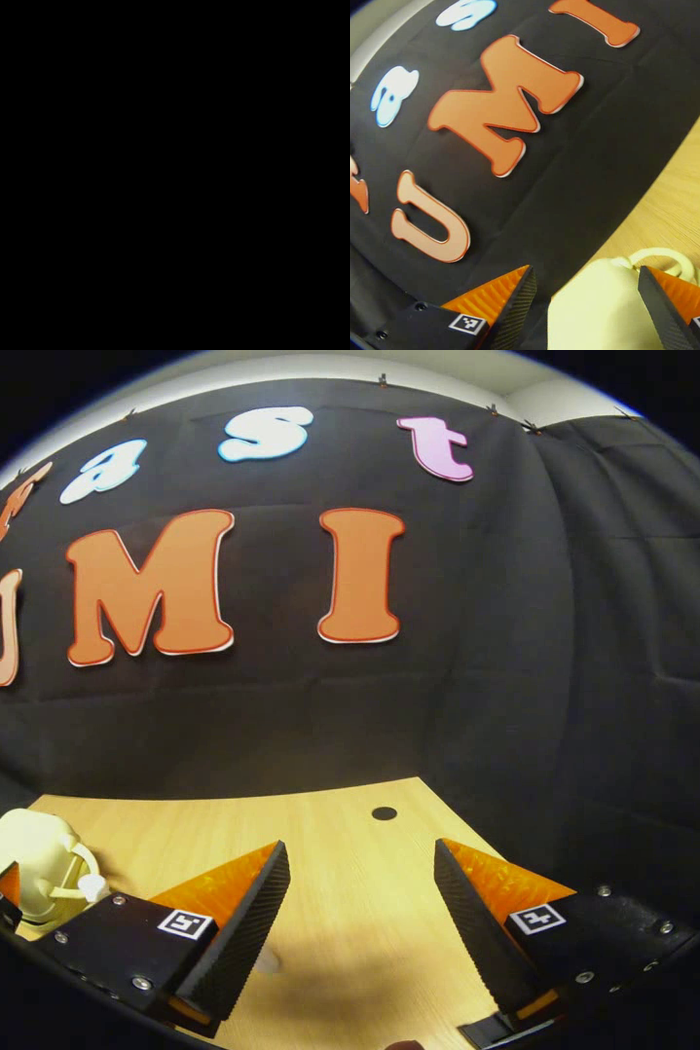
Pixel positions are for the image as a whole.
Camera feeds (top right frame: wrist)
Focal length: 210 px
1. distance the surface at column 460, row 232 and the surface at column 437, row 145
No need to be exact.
approx. 30 cm
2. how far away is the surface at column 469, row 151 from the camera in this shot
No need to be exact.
approx. 58 cm
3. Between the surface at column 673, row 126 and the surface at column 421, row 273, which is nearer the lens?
the surface at column 673, row 126
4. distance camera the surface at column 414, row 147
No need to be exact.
approx. 60 cm
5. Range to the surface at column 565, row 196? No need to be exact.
approx. 60 cm
